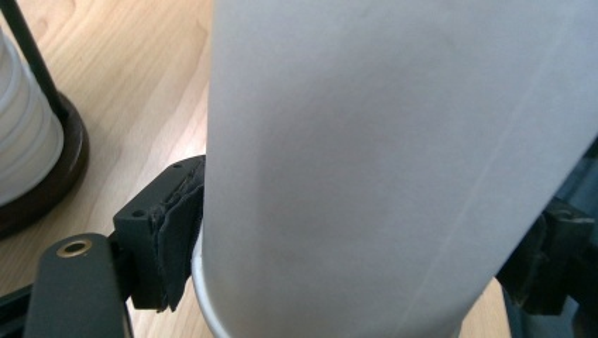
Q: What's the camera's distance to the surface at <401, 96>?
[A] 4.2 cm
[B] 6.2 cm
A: A
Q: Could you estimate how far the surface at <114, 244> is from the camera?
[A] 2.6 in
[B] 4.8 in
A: A
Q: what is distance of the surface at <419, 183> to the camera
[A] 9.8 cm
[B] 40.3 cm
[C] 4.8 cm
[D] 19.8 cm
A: C
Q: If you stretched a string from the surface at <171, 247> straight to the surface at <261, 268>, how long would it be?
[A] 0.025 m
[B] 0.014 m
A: A
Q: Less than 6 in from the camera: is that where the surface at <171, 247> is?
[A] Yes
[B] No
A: A
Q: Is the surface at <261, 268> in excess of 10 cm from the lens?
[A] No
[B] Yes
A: A
